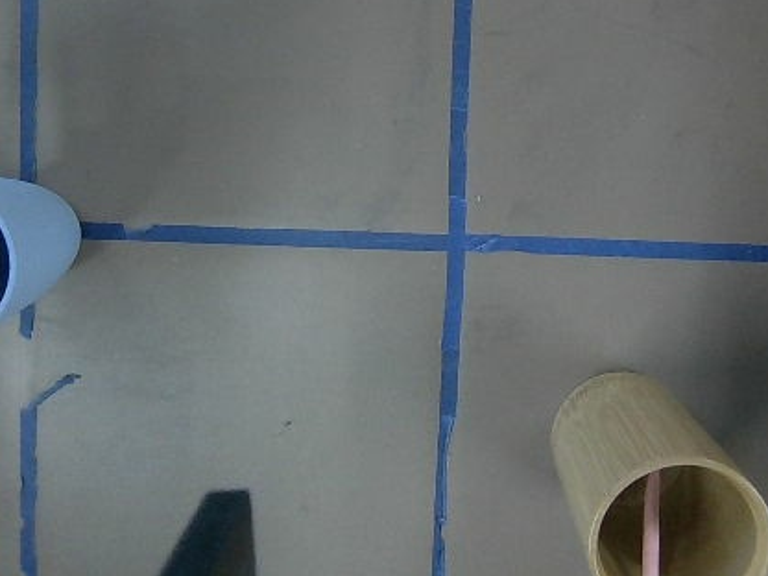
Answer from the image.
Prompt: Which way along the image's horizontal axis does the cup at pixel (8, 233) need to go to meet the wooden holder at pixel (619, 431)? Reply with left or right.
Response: right

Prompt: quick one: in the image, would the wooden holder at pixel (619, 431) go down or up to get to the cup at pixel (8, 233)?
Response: up

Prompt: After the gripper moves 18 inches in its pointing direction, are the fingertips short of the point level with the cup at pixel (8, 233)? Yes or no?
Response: no

